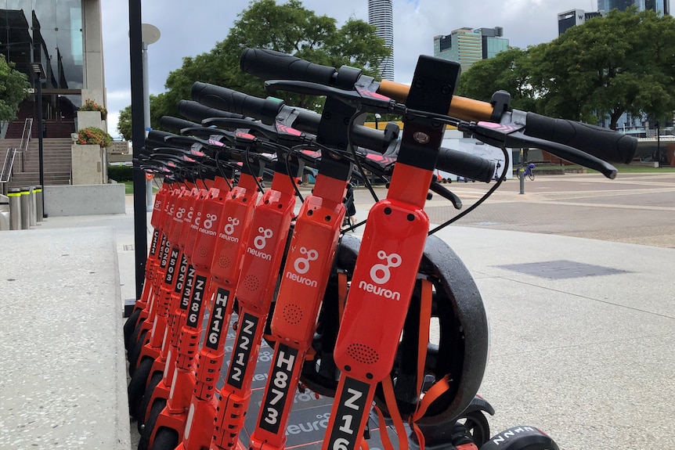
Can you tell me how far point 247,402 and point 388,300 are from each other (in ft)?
3.04

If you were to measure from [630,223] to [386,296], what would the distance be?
42.0ft

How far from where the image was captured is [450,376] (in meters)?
1.79

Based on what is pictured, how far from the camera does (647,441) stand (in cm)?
290

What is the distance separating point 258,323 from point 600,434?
1.88 meters

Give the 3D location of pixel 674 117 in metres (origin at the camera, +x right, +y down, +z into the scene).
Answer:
(26.57, -8.46, 48.62)

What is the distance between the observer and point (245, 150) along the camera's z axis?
2217 mm

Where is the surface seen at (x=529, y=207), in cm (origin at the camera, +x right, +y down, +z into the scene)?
(566, -53, 1817)

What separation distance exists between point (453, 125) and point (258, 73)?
1.93 ft

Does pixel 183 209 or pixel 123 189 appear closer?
pixel 183 209

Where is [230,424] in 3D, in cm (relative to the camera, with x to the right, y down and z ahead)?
(-37, 69, 212)

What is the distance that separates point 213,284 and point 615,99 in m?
43.2

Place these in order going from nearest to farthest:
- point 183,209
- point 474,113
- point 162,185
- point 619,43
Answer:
point 474,113
point 183,209
point 162,185
point 619,43

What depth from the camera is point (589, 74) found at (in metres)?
41.1

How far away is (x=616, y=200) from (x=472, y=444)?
61.3 ft

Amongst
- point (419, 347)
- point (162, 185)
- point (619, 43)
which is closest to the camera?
point (419, 347)

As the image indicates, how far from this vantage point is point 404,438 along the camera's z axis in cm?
173

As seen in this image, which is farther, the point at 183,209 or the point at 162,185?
the point at 162,185

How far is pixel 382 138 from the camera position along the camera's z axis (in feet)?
5.79

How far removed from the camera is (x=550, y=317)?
5.20 m

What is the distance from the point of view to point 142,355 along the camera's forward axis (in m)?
3.50

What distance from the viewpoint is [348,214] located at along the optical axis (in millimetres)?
2113

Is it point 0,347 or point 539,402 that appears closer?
point 0,347
